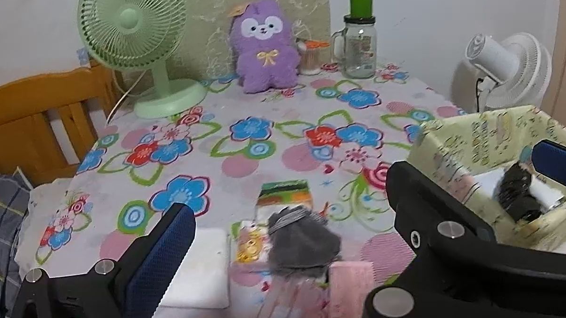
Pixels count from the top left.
Q1. If two balls were rolled at equal speed straight from the camera, one to the green fan and one to the purple plush toy, which object would be hit later, the purple plush toy or the green fan?
A1. the purple plush toy

Q2. For someone facing the lens head-on, which arm, left or right, could reach the green fan without crossing their body?
A2. right

Q3. If someone looks at a mirrored copy of this photo, which side, right or left, should they search for the green fan?
A3. right

Q4. If y grows downward from the top of the photo, does the green fan have a smaller y than the pink packet seen at <351, 280>?
A4. yes

Q5. After trading the spots of the purple plush toy and the pink packet seen at <351, 280>, which way would the purple plush toy have moved in the picture, right or left?
A5. right

Q6. If the picture were reflected across its vertical centre line, is the pink packet seen at <351, 280> then to the left or right of the purple plush toy?
A6. left

